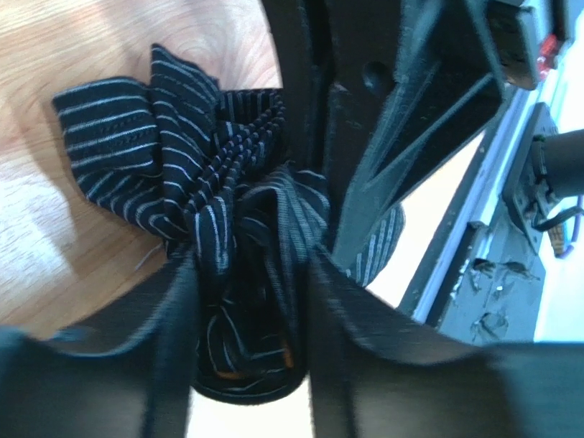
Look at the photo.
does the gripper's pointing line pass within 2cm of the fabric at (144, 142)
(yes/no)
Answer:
No.
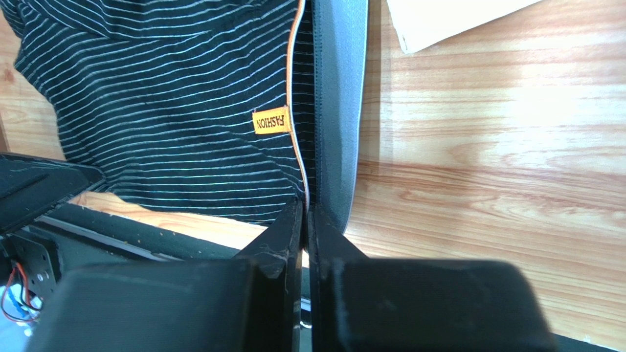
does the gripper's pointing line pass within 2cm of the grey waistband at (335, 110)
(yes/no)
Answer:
No.
